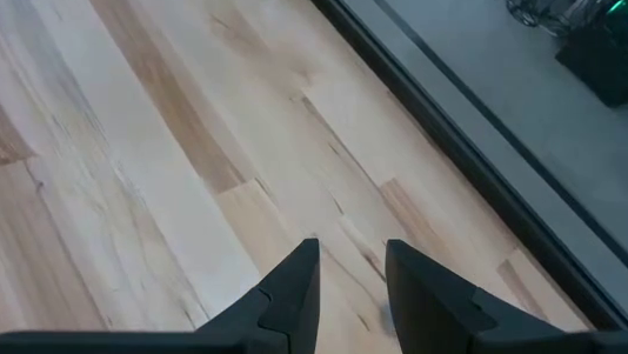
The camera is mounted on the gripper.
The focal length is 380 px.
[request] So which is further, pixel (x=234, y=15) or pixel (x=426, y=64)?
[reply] Pixel (x=426, y=64).
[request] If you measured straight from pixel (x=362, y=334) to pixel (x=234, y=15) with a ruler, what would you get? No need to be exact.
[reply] 0.3 metres.
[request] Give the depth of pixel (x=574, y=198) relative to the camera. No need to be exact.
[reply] 1.7 metres.
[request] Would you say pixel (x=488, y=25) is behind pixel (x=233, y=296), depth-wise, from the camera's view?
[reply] Yes.
